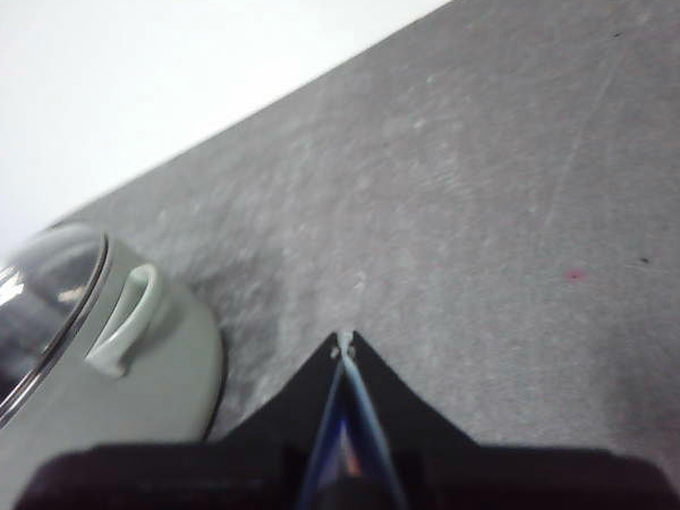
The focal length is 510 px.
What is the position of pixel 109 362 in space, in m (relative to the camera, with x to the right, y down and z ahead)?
(-0.134, 0.062, 0.301)

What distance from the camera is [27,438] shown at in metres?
0.28

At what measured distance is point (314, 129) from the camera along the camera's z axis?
64.5cm

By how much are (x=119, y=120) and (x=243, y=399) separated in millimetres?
658

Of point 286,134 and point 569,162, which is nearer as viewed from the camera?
point 569,162

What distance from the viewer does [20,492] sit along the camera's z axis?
28.2cm

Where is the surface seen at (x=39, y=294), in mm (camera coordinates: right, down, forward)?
(-262, 34, 451)

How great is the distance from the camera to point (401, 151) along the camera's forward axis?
497 mm

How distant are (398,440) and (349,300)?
0.32 m

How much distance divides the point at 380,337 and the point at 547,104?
0.783ft

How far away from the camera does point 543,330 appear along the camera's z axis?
0.946 feet

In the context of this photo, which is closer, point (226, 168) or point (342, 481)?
point (342, 481)

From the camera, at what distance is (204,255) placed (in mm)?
580

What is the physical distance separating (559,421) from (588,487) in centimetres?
22.4

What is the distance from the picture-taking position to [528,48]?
0.49 m

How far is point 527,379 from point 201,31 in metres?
0.69

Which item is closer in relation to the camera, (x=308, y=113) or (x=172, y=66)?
(x=308, y=113)

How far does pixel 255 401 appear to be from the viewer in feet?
1.25

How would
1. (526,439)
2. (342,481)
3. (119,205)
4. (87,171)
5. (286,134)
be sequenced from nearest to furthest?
(342,481) < (526,439) < (286,134) < (119,205) < (87,171)

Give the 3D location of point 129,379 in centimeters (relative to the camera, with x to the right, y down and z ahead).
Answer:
(-12.8, 7.6, 31.6)

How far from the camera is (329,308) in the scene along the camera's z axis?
1.319ft

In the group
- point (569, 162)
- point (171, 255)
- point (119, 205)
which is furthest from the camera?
point (119, 205)

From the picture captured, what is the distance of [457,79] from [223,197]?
1.055 ft
